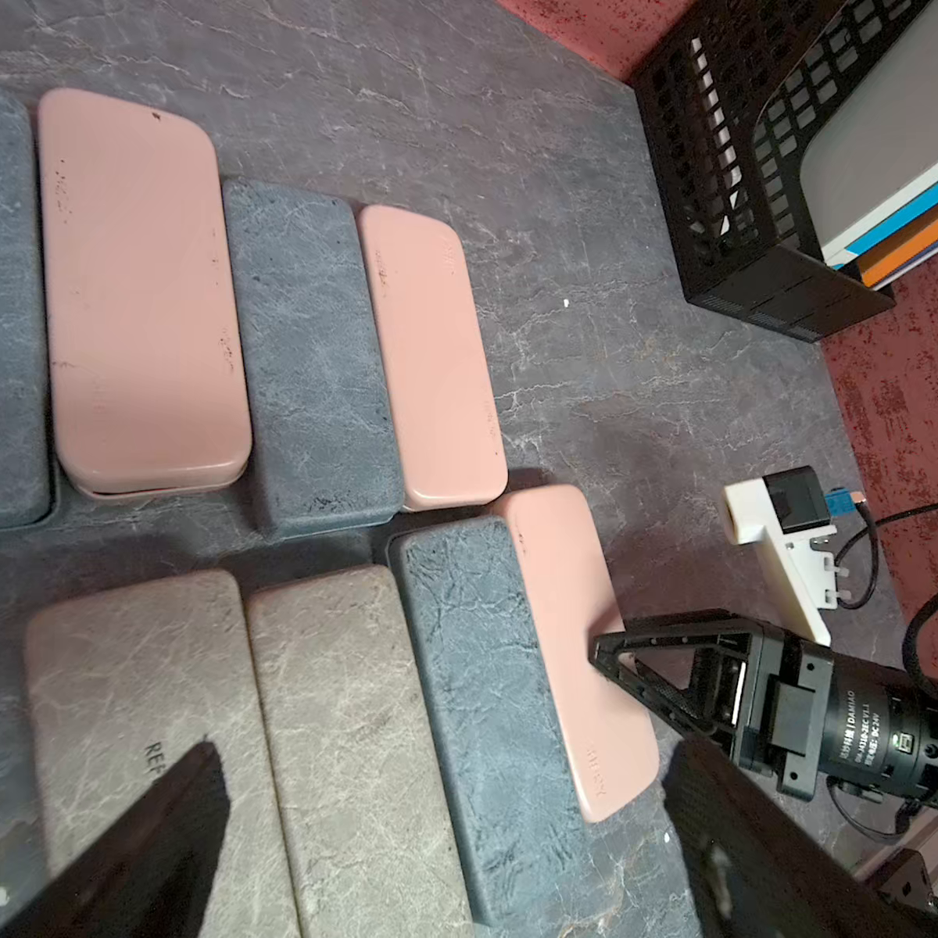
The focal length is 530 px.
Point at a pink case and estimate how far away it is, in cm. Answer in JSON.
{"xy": [145, 346], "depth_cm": 21.0}
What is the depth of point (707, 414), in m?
0.479
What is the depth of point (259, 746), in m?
0.190
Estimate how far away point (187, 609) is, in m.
0.190
